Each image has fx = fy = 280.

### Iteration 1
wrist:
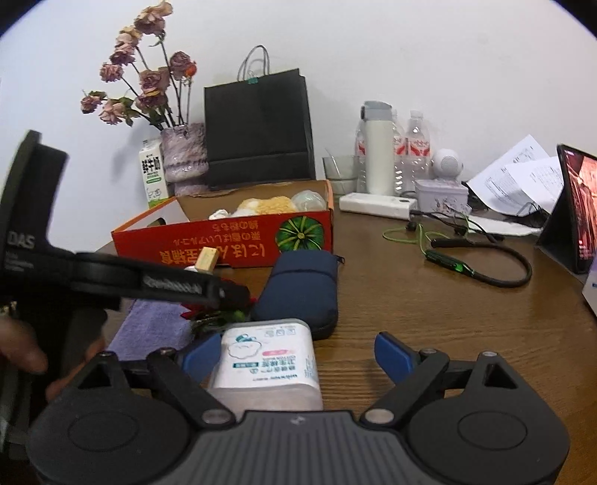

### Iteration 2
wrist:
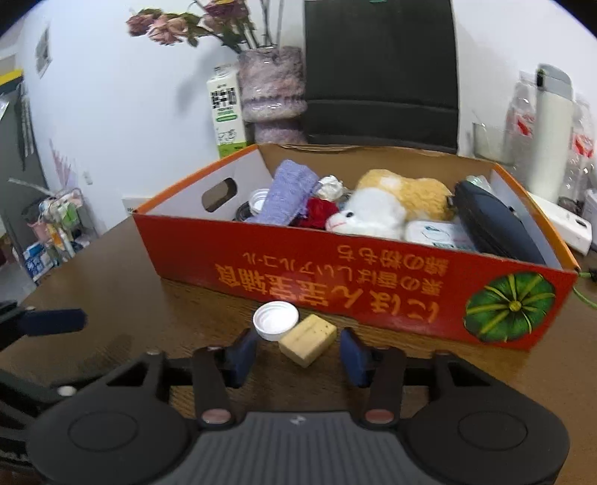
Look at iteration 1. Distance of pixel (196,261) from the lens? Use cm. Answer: 33.1
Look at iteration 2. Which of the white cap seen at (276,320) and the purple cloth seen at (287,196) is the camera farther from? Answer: purple cloth
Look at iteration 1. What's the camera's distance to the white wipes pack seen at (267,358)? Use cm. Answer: 15.2
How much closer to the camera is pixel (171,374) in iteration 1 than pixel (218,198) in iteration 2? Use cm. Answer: 22.7
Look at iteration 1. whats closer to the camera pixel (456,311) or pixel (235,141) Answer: pixel (456,311)
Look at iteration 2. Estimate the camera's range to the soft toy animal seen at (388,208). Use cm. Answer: 21.5
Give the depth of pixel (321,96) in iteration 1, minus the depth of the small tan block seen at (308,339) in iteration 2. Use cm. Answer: 45.1
